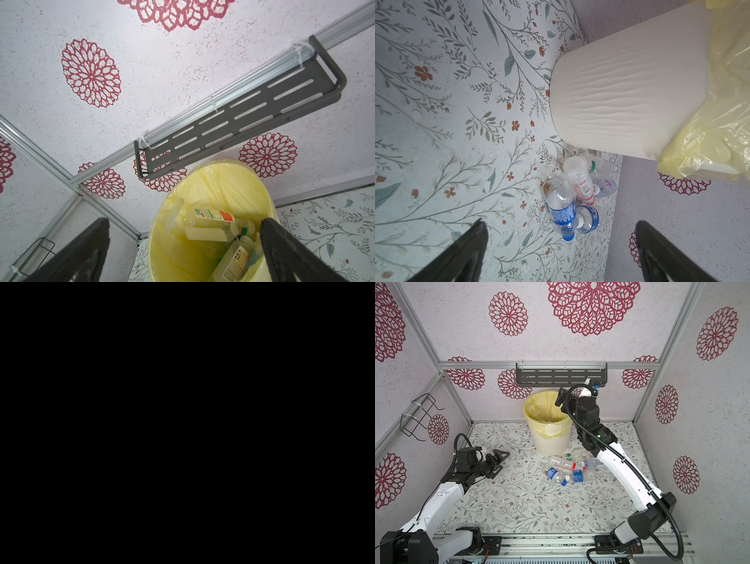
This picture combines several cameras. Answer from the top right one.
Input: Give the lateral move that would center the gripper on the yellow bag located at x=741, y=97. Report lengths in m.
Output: Right 0.187 metres
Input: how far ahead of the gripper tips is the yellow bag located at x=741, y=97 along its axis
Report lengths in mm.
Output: 100 millimetres
